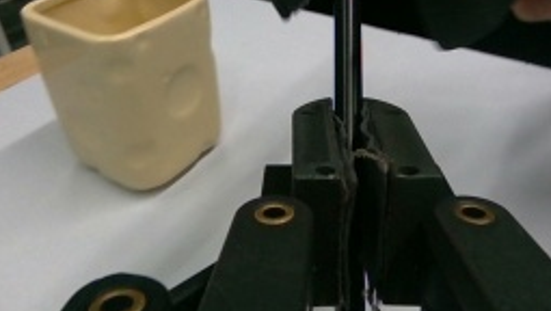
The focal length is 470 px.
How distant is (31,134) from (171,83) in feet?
0.499

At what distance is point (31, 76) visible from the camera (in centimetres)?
46.3

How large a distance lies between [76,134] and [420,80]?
0.278 m

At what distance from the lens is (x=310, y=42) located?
46.2 cm

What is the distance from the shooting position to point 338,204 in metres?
0.079

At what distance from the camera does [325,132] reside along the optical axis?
0.301 ft

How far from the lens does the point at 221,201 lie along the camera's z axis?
299 mm

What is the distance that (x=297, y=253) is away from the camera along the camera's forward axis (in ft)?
0.216

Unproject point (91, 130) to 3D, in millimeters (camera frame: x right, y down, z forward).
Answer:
(-107, -15, 280)

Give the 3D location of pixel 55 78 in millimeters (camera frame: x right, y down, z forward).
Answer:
(-125, -44, 271)

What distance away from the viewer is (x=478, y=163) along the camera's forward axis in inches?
12.64

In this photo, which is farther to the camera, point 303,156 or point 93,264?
point 93,264

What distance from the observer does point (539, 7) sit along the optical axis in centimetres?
16.7

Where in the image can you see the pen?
[342,29]

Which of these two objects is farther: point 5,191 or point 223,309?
point 5,191

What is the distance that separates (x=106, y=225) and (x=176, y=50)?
0.112m

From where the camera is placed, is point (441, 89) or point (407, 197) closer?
point (407, 197)

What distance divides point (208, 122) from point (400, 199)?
0.247 metres
